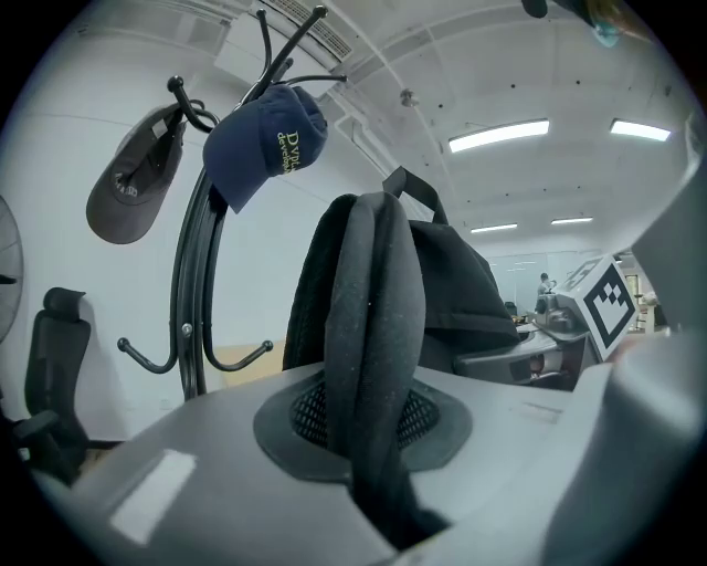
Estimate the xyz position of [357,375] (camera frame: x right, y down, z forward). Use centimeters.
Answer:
(0.1, 4.6, 7.2)

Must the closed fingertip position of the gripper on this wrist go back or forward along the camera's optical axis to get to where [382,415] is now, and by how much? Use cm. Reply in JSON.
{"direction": "back", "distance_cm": 4.5}

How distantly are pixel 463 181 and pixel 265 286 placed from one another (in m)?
3.969

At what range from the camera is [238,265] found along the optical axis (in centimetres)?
102.4

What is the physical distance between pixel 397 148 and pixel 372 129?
2.480 ft

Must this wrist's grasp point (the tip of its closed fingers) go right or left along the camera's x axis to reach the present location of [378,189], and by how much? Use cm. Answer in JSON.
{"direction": "right", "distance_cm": 35.4}

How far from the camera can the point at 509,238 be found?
3.600 m

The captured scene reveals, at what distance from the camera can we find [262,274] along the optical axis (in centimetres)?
116.6

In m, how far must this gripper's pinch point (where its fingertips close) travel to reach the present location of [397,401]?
0.045

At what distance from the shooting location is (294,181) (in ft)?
4.520

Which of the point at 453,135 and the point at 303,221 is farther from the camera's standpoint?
the point at 453,135

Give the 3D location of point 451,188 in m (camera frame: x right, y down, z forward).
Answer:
(2.167, -2.043, 3.224)

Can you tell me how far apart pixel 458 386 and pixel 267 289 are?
1349mm

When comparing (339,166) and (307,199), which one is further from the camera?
(339,166)

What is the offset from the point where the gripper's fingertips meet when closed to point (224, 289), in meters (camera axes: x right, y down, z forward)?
(-0.892, 0.022, 0.840)

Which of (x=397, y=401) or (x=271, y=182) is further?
(x=271, y=182)

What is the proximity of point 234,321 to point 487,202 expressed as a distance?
4912 mm

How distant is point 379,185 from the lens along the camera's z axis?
8.372 ft

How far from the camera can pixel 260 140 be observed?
150mm

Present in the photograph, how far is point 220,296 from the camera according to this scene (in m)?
0.923

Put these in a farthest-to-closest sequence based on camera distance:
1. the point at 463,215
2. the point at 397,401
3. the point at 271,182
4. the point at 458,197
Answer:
the point at 463,215
the point at 458,197
the point at 271,182
the point at 397,401

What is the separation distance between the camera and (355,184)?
2.066 metres

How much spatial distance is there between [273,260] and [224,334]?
2.146ft

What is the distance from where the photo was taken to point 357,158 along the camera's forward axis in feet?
6.922

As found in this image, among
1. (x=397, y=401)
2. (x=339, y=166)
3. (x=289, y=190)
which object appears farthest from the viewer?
(x=339, y=166)

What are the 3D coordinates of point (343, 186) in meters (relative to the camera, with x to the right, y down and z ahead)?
(-0.161, -1.123, 1.880)

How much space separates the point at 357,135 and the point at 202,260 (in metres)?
1.940
